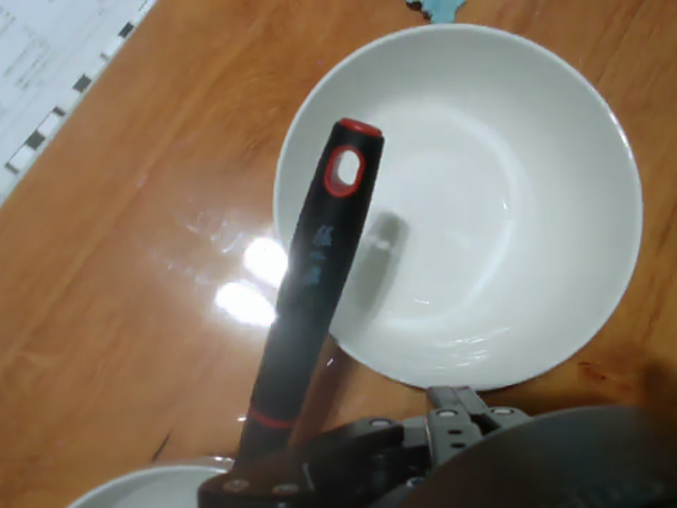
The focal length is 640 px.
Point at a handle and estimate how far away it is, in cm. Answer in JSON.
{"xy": [337, 202], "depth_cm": 23.3}
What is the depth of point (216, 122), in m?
0.389
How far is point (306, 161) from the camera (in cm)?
33.7
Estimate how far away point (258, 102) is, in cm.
39.1
